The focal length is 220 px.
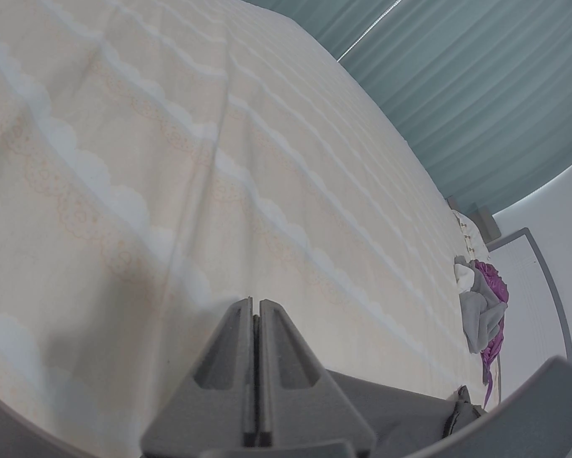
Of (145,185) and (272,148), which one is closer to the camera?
(145,185)

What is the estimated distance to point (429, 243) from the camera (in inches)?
17.85

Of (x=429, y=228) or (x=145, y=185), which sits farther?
(x=429, y=228)

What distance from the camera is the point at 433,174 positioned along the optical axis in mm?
1434

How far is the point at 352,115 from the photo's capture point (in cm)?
47.0

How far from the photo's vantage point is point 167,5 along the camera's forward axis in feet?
0.58

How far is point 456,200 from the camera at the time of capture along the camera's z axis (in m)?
1.50

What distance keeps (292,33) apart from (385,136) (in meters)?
0.48

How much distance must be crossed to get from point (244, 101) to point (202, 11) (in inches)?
9.66

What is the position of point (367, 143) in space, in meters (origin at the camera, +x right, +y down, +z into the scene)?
(0.174, -0.172, 0.424)

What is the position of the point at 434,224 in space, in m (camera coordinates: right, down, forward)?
(0.444, 0.000, 0.593)

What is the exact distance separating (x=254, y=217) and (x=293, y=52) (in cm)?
49.8

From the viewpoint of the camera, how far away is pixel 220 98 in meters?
0.16

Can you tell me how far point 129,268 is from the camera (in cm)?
8.2

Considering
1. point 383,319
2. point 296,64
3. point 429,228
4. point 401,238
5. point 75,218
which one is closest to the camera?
point 75,218

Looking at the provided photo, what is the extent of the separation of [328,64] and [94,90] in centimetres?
80.7

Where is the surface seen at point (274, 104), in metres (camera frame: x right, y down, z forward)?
(-0.010, -0.145, 0.230)

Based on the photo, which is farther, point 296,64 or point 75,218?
point 296,64

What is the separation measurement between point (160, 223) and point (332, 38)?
5.009 ft

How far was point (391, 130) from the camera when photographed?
819mm

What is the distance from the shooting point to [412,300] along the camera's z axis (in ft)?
0.90

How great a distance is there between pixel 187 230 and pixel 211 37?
27.2 cm

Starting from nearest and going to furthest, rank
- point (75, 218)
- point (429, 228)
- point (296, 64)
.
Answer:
1. point (75, 218)
2. point (296, 64)
3. point (429, 228)
